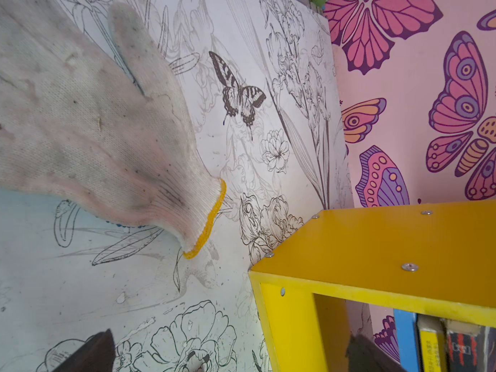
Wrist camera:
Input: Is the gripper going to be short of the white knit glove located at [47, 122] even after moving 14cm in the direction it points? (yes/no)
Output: No.
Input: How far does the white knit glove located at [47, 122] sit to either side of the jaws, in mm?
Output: left: 103
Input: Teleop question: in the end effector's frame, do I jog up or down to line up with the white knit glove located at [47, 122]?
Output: up
